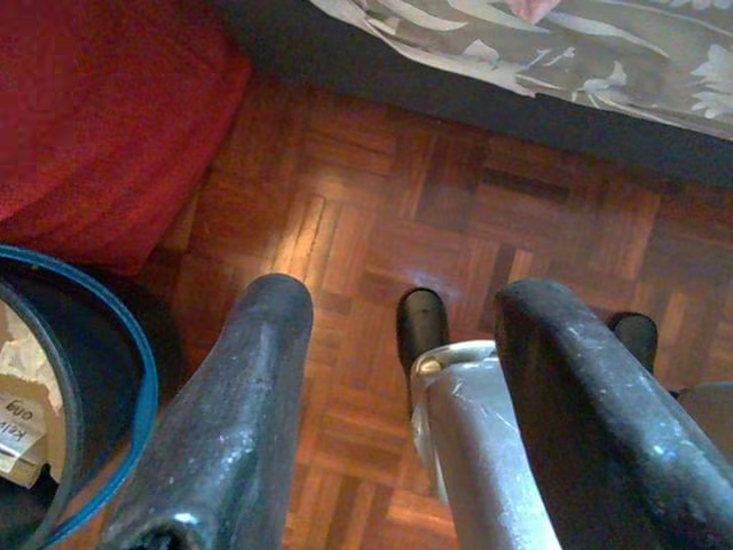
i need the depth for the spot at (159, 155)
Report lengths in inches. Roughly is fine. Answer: roughly 20 in
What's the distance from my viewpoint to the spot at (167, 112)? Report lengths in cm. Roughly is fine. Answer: roughly 49 cm
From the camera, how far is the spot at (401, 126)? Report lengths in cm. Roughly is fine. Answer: roughly 65 cm
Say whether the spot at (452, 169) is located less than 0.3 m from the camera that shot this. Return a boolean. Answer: false
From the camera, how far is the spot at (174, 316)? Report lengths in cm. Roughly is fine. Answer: roughly 65 cm
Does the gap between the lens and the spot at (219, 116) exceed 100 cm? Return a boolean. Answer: false
